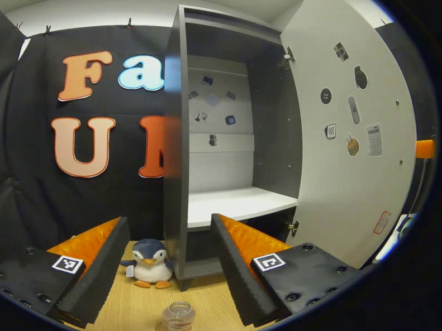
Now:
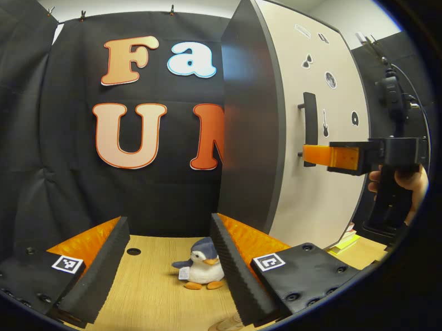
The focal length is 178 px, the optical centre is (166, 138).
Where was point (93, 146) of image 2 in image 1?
[52, 157]
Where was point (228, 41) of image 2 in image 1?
[171, 53]
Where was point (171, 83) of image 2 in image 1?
[121, 97]
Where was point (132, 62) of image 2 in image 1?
[87, 78]
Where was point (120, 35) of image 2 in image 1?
[78, 51]
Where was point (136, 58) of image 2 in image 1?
[90, 74]
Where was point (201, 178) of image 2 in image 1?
[148, 185]
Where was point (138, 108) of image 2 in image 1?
[90, 122]
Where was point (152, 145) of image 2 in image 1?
[103, 155]
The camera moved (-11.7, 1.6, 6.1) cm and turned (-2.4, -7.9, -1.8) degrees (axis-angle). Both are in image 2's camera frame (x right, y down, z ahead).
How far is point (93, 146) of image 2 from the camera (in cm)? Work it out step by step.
Match in image 1: (52, 157)
Lens distortion: too large to triangulate
Depth ≈ 73.2 cm
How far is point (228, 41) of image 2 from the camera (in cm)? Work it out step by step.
Match in image 1: (171, 53)
Lens distortion: too large to triangulate
Depth ≈ 53.3 cm
